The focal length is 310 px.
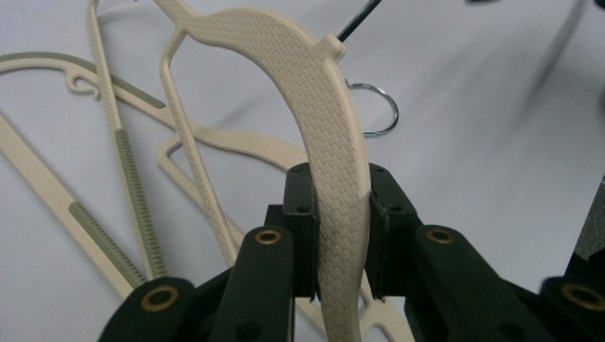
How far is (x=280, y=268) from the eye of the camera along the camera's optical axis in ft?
0.202

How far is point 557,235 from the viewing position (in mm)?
189

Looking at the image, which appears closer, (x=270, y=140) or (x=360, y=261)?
(x=360, y=261)

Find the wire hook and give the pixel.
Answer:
(397, 116)

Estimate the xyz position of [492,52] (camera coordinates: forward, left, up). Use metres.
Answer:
(0.271, -0.167, 0.105)

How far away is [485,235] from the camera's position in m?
0.184

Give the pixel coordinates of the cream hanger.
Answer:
(336, 143)

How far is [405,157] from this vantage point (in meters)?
0.206

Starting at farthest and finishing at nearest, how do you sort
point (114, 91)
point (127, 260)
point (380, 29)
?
point (380, 29) → point (114, 91) → point (127, 260)

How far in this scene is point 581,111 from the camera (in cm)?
24.5

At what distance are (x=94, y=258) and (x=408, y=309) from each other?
0.153m

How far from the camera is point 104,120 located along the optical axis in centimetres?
19.6

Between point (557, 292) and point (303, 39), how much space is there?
0.081m

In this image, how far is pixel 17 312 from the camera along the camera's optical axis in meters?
0.141

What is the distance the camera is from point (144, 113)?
202 millimetres

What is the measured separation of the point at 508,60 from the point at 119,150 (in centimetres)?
31.3

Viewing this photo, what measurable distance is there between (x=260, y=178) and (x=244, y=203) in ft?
0.060

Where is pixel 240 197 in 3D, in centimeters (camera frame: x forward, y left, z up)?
(18.0, 3.6, -1.5)

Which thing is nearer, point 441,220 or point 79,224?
point 79,224
